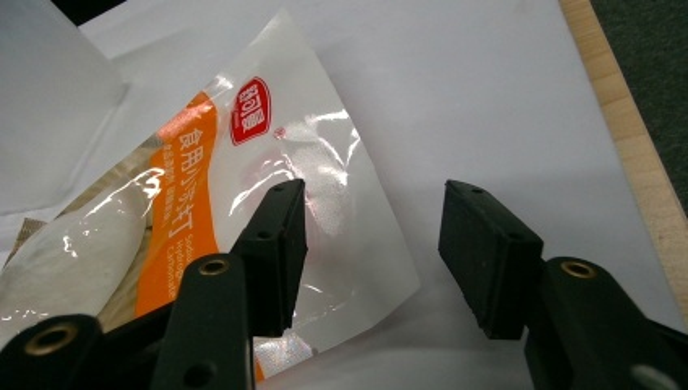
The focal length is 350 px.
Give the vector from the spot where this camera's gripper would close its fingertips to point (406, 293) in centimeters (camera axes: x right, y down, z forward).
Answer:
(1.2, 2.6, 0.4)

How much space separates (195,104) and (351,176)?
0.356ft

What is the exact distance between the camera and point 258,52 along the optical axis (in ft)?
0.582

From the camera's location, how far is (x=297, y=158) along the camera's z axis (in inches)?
5.35

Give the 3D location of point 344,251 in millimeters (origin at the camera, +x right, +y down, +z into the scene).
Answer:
(1, 20, 128)

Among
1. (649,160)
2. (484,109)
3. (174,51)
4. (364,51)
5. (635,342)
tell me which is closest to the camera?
(635,342)

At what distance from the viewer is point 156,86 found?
10.82 inches

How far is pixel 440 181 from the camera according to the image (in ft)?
0.438

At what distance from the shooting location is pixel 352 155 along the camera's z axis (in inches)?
5.33

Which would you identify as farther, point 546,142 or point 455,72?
point 455,72

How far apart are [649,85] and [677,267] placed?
97.5 cm

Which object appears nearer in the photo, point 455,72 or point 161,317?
point 161,317

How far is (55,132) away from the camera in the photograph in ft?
0.788

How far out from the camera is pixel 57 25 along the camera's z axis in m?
0.247

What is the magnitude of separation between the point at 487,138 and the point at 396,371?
8.9 cm

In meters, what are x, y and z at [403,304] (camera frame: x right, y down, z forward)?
(0.020, 0.037, 0.118)

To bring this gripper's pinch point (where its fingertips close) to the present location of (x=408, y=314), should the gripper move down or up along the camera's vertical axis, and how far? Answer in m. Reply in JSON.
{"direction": "down", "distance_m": 0.032}

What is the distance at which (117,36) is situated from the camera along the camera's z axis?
1.242 ft

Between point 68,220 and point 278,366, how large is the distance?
149mm

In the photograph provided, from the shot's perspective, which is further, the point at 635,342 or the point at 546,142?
the point at 546,142

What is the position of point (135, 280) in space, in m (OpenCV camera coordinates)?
(-0.079, 0.033, 0.134)

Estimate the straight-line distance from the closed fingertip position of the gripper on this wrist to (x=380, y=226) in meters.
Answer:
0.017

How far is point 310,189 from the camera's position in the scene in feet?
0.441

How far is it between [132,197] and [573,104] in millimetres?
199

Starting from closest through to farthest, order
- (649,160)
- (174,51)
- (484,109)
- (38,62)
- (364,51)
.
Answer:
(649,160), (484,109), (364,51), (38,62), (174,51)

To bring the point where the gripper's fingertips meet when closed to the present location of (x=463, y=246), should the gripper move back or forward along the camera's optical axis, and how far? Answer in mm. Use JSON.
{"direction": "back", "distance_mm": 26}
